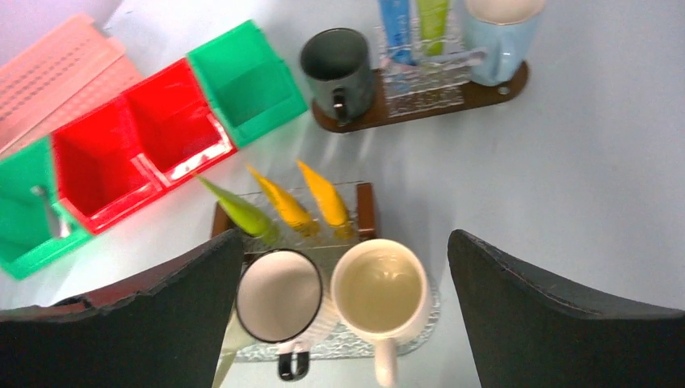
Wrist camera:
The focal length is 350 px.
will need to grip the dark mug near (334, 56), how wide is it 3.1 in
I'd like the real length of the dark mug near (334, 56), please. 4.6 in
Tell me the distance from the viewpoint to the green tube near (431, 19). 16.1 in
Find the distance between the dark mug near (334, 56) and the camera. 18.5 in
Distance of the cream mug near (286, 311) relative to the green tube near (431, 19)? 14.6 in
